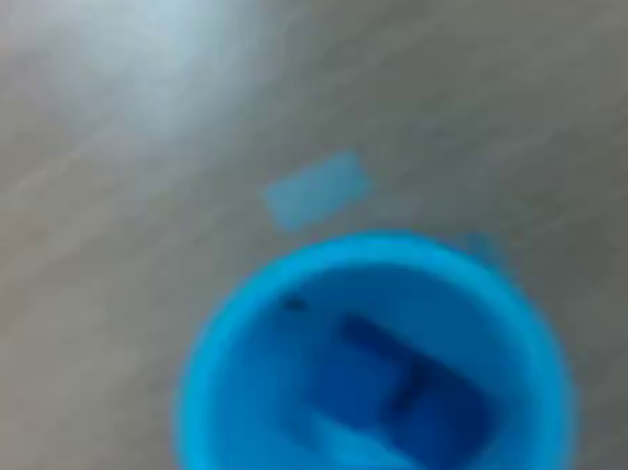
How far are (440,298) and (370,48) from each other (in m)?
0.09

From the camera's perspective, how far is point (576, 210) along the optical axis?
10.83 inches

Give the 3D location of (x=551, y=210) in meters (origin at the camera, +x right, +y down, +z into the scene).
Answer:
(0.078, -0.008, 0.276)

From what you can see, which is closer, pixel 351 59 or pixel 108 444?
pixel 351 59

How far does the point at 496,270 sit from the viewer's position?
0.28 m

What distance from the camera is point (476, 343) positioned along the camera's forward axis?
0.28 meters

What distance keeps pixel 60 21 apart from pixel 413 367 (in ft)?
0.53

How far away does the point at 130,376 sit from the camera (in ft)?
0.99

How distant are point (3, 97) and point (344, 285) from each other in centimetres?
13.0

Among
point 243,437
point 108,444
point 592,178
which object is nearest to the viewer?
point 243,437

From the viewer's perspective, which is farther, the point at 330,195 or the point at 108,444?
the point at 108,444

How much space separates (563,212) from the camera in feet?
0.90

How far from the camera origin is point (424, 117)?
0.28m

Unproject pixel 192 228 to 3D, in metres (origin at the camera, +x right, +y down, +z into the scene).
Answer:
(-0.041, -0.002, 0.290)

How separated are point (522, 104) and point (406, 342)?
0.287 ft

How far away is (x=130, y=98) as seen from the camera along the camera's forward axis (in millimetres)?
284

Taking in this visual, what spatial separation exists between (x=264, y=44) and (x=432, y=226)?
0.268 feet

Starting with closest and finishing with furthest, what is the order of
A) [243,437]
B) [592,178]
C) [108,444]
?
[243,437]
[592,178]
[108,444]

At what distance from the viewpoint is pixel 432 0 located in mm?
268

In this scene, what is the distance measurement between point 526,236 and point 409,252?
0.280 ft

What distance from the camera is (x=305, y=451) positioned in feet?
0.93

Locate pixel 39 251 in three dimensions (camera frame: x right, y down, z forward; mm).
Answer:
(-95, 6, 297)
